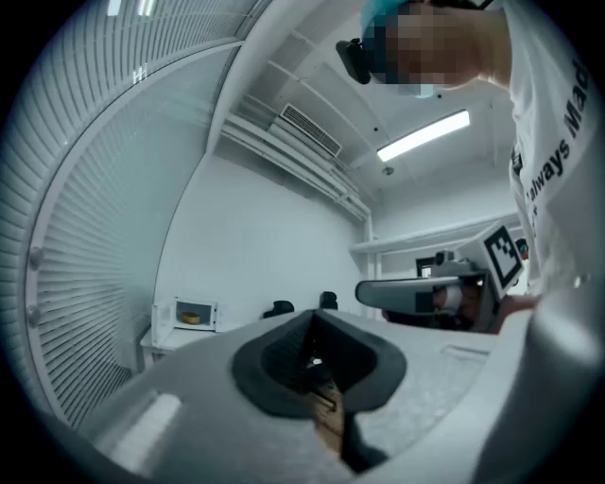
How far is the spot near [190, 318] from me, looking through this camera? Reply in plain English. Depth: 0.99 m.
How far does the surface at [294, 201] lie from the point of view of this shot? Reply in plain English. 2.42 m, roughly.
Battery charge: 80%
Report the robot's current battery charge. It is 80%.
Say the depth of the microwave near [210, 315]. Reply in plain English. 1.16 m.
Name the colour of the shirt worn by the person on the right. The shirt is white.
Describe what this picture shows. A fisheye view shows a pale room with a dark gripper in the foreground, a person leaning in on the right beside another device, and a small white box-like appliance with something yellow in it in the background.
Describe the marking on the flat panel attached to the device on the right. It has a black and white square marker pattern.
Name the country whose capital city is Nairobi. Nairobi is the capital of Kenya.
